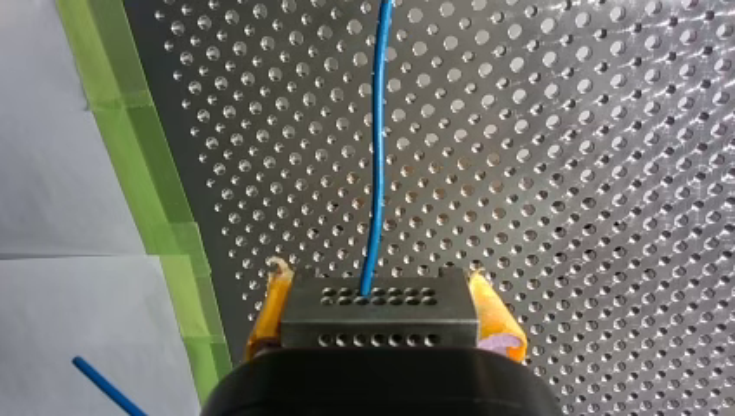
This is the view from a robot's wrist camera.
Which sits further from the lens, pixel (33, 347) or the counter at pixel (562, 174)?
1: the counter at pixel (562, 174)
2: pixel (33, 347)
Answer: 2: pixel (33, 347)
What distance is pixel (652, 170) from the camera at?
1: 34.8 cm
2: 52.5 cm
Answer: 1: 34.8 cm
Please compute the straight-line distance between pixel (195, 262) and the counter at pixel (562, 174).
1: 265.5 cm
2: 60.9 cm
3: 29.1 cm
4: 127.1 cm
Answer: 3: 29.1 cm
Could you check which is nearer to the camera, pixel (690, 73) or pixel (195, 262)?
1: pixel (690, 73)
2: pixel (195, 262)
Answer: 1: pixel (690, 73)
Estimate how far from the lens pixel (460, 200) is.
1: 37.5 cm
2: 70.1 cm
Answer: 1: 37.5 cm
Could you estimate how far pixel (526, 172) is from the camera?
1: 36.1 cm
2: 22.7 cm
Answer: 1: 36.1 cm
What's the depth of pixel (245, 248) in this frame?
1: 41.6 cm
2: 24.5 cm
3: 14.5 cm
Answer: 1: 41.6 cm
